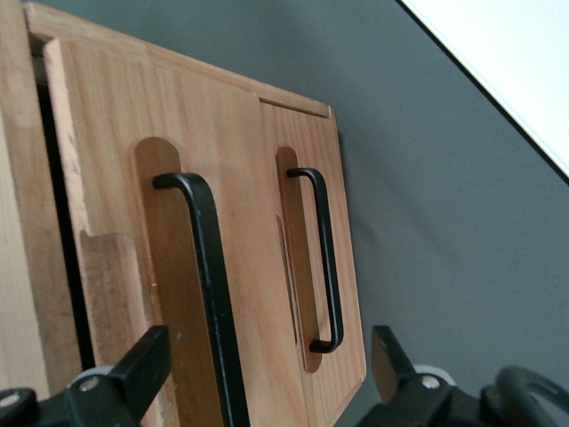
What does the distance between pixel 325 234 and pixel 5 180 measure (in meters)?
0.231

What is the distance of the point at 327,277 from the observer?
0.314 metres

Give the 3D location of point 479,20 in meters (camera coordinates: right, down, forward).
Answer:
(0.180, -0.183, 0.319)

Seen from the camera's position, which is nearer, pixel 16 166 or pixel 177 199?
pixel 16 166

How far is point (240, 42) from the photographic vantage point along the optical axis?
483mm

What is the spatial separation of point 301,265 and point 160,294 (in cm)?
15.2

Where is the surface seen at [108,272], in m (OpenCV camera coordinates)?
(-0.083, 0.027, 0.157)

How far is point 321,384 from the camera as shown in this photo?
32.1cm

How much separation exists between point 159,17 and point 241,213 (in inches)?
20.04

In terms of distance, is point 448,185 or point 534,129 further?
point 448,185

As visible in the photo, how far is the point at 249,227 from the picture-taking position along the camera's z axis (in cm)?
24.6

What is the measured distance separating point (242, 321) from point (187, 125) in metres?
0.131

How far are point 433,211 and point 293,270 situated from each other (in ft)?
0.585

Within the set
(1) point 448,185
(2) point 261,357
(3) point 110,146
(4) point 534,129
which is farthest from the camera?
(1) point 448,185

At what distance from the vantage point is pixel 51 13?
0.150 m

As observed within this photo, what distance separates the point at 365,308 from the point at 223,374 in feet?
0.988

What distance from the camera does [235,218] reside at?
0.233 meters

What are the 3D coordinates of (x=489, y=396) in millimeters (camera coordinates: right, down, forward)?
(53, 48, 89)

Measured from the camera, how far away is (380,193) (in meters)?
0.401

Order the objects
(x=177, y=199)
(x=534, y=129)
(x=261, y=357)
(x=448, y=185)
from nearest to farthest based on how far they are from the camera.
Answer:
(x=177, y=199) → (x=261, y=357) → (x=534, y=129) → (x=448, y=185)

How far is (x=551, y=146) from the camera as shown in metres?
0.302

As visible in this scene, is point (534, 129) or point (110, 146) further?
point (534, 129)

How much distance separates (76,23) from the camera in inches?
6.20
